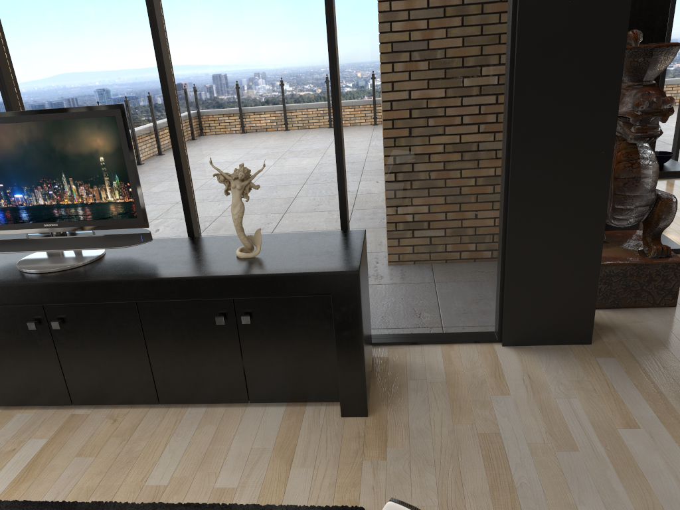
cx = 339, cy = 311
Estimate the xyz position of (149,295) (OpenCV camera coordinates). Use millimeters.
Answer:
(-847, -71, 2611)

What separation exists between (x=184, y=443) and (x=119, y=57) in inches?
76.8

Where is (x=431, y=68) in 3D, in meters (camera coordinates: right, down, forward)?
(0.45, -1.19, 2.86)

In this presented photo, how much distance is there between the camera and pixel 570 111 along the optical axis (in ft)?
9.16

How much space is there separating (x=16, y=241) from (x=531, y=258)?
2.62 m

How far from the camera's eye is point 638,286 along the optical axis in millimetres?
3597

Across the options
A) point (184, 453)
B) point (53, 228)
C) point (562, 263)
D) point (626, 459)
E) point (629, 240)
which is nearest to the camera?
point (626, 459)

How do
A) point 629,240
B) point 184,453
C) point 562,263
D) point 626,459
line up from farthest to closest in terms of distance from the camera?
point 629,240 → point 562,263 → point 184,453 → point 626,459

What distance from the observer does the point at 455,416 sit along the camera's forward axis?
2732 mm

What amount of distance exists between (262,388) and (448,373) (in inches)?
38.6

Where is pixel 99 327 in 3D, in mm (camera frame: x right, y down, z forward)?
(-1151, 79, 2803)

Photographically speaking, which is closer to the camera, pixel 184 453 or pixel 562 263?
pixel 184 453

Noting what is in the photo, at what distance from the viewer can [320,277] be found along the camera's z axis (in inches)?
98.7

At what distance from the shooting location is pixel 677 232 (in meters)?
4.94

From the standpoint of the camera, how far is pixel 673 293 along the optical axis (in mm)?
3596

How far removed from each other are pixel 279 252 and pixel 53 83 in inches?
59.8

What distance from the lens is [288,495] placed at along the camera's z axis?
2325 mm

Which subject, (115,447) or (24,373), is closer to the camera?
(115,447)

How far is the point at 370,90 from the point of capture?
2.93 m

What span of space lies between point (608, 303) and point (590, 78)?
149cm

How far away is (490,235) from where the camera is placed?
10.4 ft

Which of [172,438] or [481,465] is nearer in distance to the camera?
[481,465]

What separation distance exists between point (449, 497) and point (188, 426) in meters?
1.29
